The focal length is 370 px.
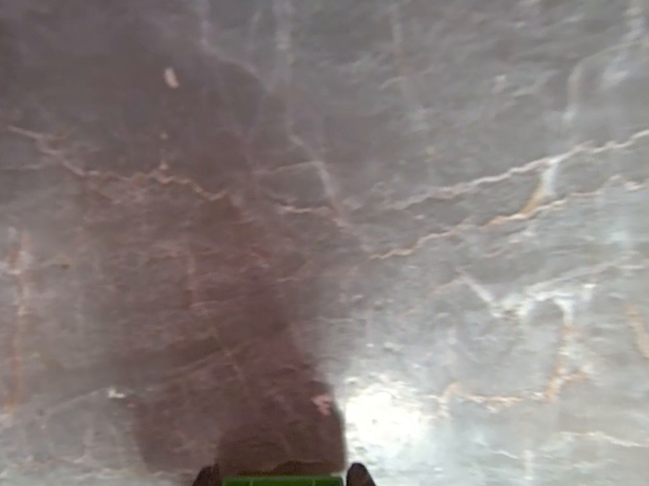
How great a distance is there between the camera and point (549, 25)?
0.092 metres

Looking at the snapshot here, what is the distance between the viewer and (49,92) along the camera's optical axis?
7.3cm

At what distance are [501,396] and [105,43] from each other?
0.124 metres

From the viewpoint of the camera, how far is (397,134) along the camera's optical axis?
0.292 feet

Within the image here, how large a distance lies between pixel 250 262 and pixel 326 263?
0.018 metres

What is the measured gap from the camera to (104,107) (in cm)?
7.6

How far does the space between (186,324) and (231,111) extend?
1.84 inches

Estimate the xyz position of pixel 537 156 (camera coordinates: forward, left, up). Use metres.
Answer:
(0.096, -0.049, 0.019)

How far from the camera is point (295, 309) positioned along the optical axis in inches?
3.54

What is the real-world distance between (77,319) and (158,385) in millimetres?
24

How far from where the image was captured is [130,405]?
85 mm

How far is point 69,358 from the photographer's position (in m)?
0.081

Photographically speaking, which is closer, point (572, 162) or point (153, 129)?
point (153, 129)

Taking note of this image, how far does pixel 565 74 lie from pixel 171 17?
8.8 centimetres

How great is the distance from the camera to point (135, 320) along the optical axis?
0.083m

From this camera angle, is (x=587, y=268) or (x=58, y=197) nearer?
(x=58, y=197)

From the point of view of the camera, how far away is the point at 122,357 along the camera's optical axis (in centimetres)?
8.3

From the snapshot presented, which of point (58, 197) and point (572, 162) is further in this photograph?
point (572, 162)

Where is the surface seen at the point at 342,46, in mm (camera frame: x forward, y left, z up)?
(84, -3, 39)

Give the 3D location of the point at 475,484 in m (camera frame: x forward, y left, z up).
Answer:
(0.108, -0.043, -0.065)

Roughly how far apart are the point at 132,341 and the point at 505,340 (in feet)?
0.311
